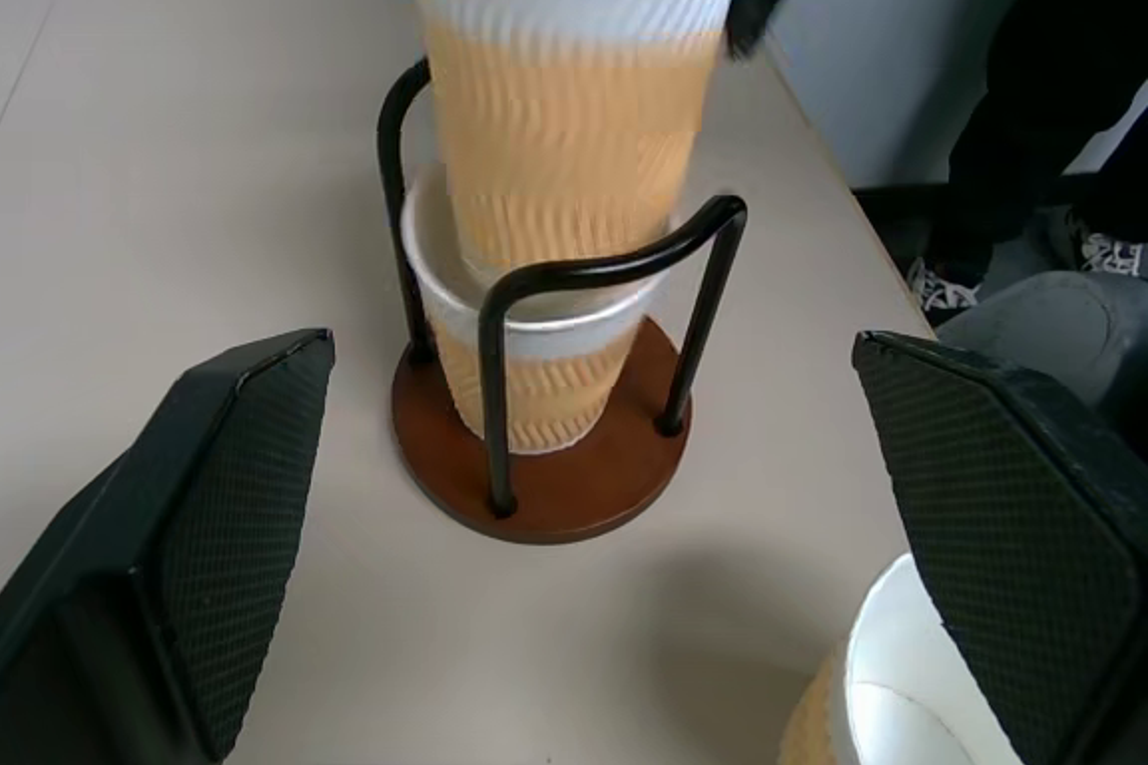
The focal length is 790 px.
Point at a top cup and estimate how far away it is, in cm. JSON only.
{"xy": [574, 20], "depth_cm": 13.9}
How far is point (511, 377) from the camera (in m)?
0.21
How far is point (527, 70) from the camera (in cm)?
14.8
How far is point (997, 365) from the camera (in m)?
0.08
